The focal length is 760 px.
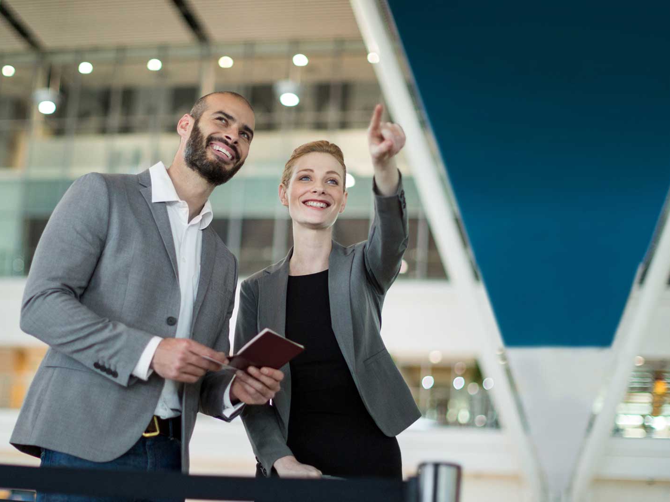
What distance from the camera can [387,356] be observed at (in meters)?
3.20

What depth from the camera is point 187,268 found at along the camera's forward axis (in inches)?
118

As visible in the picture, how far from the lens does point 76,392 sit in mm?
2665

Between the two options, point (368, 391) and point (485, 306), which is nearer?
point (368, 391)

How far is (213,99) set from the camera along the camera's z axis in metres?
3.24

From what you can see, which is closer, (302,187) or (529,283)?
(302,187)

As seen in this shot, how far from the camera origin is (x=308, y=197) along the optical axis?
3202mm

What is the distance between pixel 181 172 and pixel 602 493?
14.7 m

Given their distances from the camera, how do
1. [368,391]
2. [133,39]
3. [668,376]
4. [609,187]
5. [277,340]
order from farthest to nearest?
[133,39] > [668,376] > [609,187] > [368,391] > [277,340]

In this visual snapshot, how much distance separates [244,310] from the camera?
3.37m

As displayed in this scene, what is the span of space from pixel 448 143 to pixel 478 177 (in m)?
0.65

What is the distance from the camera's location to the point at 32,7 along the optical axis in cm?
2106

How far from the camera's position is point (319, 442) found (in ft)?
9.91

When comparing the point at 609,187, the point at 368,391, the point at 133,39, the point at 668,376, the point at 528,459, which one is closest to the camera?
the point at 368,391

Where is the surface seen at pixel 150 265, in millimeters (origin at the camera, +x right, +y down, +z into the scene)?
(-686, 54, 2832)

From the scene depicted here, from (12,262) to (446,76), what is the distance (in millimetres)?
15335

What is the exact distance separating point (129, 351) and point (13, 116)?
915 inches

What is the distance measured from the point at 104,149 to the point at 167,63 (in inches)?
124

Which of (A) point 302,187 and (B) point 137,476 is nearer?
(B) point 137,476

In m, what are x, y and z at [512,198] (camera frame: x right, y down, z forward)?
(2.61, -0.77, 11.20)

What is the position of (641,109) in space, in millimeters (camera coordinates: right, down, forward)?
(3984, -1845, 9893)

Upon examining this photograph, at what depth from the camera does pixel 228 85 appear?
2253 cm

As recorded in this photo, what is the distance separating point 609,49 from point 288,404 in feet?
27.2
